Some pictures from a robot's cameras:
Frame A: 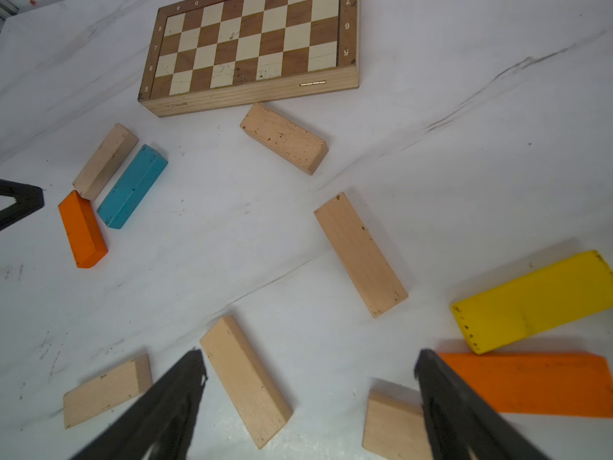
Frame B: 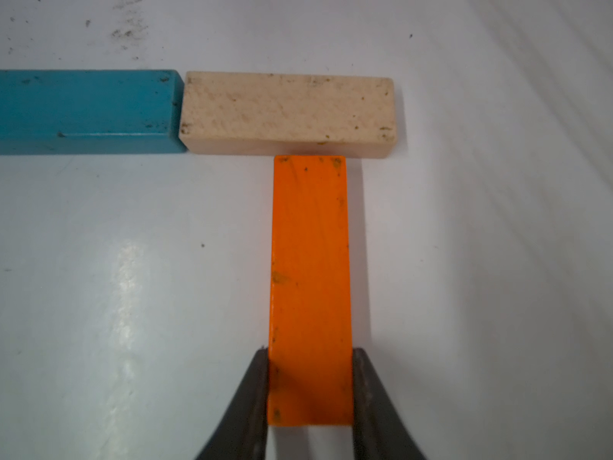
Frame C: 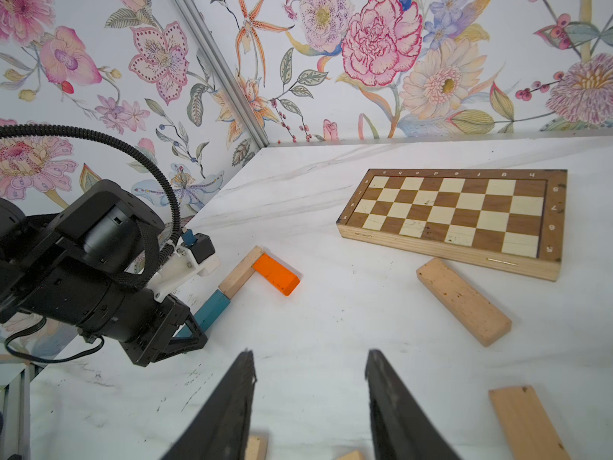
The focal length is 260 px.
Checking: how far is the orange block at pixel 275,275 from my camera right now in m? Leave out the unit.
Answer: 0.390
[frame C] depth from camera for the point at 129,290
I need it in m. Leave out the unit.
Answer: 0.268
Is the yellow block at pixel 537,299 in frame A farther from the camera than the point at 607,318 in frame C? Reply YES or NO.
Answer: NO
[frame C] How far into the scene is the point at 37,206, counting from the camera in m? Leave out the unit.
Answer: 0.522
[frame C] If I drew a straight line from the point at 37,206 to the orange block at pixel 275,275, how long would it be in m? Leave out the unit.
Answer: 0.528
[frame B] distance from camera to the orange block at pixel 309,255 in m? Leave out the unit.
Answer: 0.093
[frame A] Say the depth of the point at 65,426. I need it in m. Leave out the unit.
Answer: 0.244
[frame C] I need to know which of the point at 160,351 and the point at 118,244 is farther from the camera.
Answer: point at 160,351
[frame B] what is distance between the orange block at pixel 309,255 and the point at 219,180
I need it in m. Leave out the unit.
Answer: 0.052
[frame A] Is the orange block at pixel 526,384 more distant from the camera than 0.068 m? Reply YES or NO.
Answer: YES
